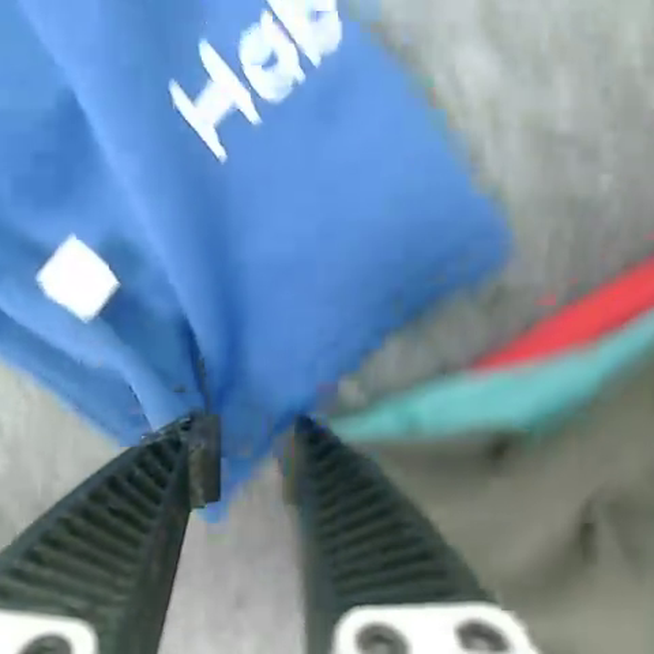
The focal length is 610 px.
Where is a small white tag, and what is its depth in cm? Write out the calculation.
Pixel: (76, 278)
Opposite edges: (60, 302), (97, 256)
Size in the image = √((97 - 60)² + (302 - 256)²) = 59 px
True size ≈ 1.8 cm
Depth = focal length · true size / size in the image = 610 · 1.8 / 59 = 18.6 cm
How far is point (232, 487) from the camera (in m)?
0.23
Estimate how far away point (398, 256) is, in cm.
19.5
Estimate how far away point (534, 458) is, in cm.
16.8
